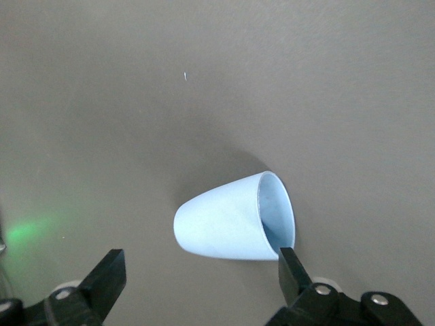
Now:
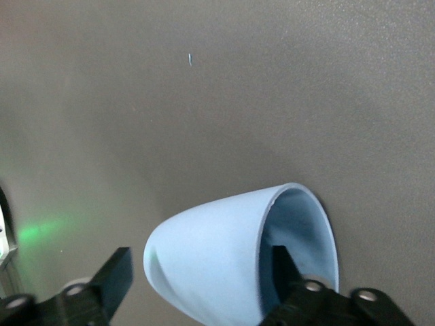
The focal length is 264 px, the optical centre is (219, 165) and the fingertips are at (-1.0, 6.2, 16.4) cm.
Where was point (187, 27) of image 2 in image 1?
[183, 54]
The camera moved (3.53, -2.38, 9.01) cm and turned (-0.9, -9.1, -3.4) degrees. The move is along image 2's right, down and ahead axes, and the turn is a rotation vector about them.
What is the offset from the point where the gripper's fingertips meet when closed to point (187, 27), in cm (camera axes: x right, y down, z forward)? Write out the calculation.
In image 1: (183, 54)
Lens distortion: small
With the camera's turn undone = (183, 54) rotated by (0.9, 9.1, 3.4) degrees = (232, 49)
Parallax in x = 232 - 187 = 45 px
Pixels from centre = 232 - 219 = 13 px
Depth = (focal length · move right - pixels from centre · move ahead) / parallax = (264 · 3.53 - 13 · 9.01) / 45 = (931.92 - 117.13) / 45 = 814.79 / 45 = 18.1 cm
Right of the camera = (x - centre x) · depth / focal length = (187 - 219) · 18.1 / 264 = -2.2 cm
Down from the camera = (y - centre y) · depth / focal length = (27 - 165) · 18.1 / 264 = -9.5 cm
Offset = (right, down, depth) - fingertips = (-2.2, -9.5, 18.1) - (-1.0, 6.2, 16.4) = (-1.2, -15.7, 1.7) cm
Is that point where the fingertips would close? no
